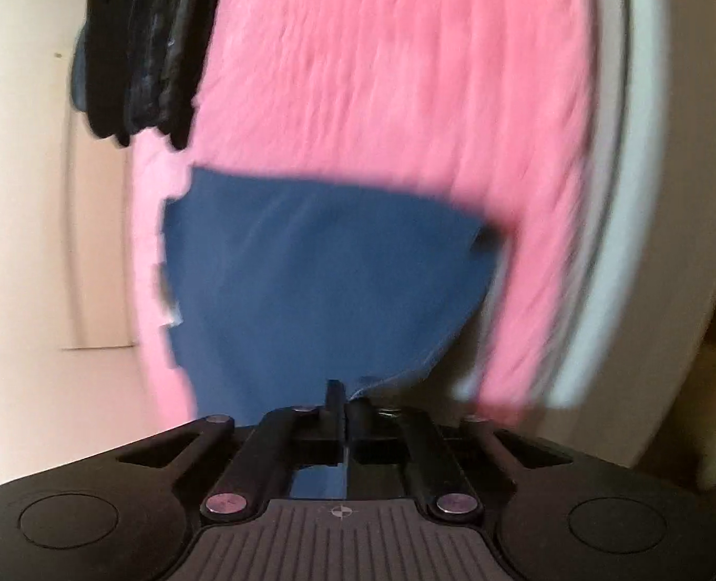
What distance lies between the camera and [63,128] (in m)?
1.156

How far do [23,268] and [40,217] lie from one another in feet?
0.768

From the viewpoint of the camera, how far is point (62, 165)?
1218 mm

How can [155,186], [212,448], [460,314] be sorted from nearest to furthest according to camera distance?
[212,448], [460,314], [155,186]

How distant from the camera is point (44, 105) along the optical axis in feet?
3.479

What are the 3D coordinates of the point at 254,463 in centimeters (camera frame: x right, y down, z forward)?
(-1.9, 3.2, 6.7)

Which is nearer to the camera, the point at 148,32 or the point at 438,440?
the point at 438,440

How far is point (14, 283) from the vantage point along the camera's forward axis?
122.2 centimetres

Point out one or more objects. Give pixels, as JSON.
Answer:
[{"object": "pink bed cover", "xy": [395, 90]}]

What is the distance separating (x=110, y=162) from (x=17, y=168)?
423mm

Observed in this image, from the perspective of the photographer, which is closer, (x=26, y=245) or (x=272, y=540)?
(x=272, y=540)

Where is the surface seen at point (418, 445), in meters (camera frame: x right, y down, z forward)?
(0.013, 0.032, 0.076)

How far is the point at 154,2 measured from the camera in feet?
1.097

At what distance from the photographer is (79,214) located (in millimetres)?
1348

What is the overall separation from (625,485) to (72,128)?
1.780m

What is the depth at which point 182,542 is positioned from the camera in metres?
0.045

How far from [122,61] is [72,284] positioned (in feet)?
4.774

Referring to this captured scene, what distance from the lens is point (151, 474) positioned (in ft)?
0.198
